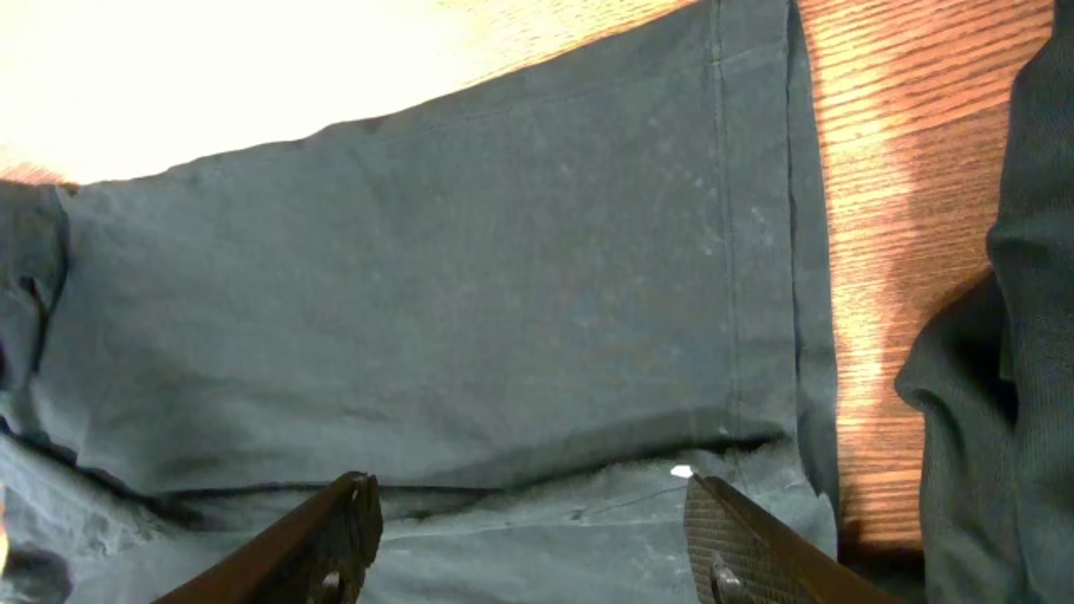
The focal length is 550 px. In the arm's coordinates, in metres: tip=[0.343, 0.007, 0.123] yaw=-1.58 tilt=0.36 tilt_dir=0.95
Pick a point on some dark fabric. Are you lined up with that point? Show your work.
Dark fabric: at (985, 378)
Where the gripper would land: (630, 316)
Error right in the image ≈ 0.114 m
Error up in the image ≈ -0.006 m
Image right, in the arm's axes = (cos(yaw), sin(yaw)) = (cos(-1.58), sin(-1.58)) = (-0.009, -1.000)
Image up, in the arm's axes = (-sin(yaw), cos(yaw)) = (1.000, -0.009)
Move = error right × image right + error up × image up = 0.114 × (-0.009, -1.000) + (-0.006) × (1.000, -0.009) = (-0.007, -0.114) m
Target = tip + move = (0.343, 0.007) + (-0.007, -0.114) = (0.336, -0.107) m
Length of the move = √((-0.007)² + (-0.114)²) = 0.114 m
Lined up (within 0.02 m)? 0.114 ≥ 0.02, so no
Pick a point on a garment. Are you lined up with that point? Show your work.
Garment: at (472, 299)
Where the gripper would land: (630, 316)
Error right in the image ≈ -0.070 m
Error up in the image ≈ 0.002 m
Image right, in the arm's axes = (cos(yaw), sin(yaw)) = (cos(-1.58), sin(-1.58)) = (-0.009, -1.000)
Image up, in the arm's axes = (-sin(yaw), cos(yaw)) = (1.000, -0.009)
Move = error right × image right + error up × image up = -0.070 × (-0.009, -1.000) + 0.002 × (1.000, -0.009) = (0.003, 0.070) m
Target = tip + move = (0.343, 0.007) + (0.003, 0.070) = (0.346, 0.077) m
Length of the move = √(0.003² + 0.070²) = 0.070 m
Lined up (within 0.02 m)? 0.070 ≥ 0.02, so no
